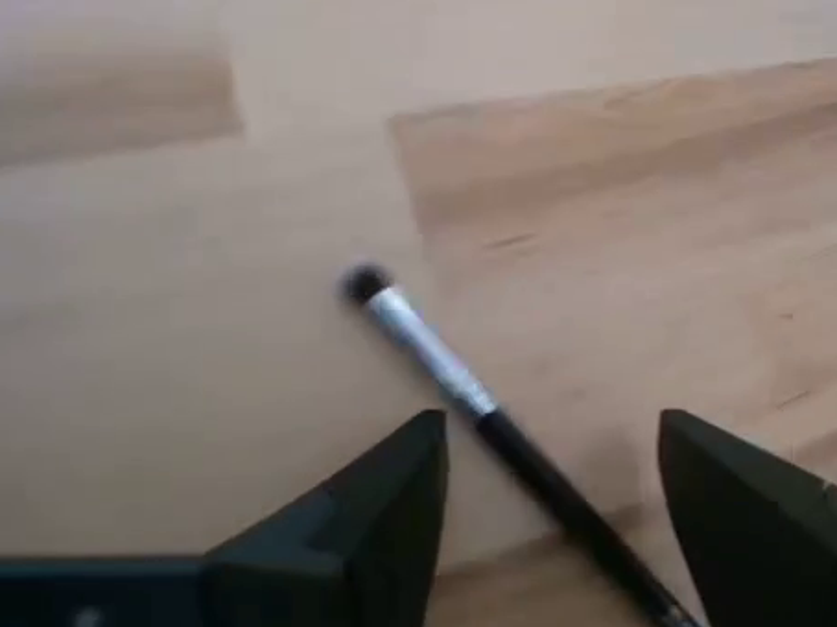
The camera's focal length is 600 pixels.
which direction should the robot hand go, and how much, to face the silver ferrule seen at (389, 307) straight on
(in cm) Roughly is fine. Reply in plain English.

3 centimeters to the left and 2 centimeters up to line up with the silver ferrule.

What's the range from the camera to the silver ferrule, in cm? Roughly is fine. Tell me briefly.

12 centimeters.

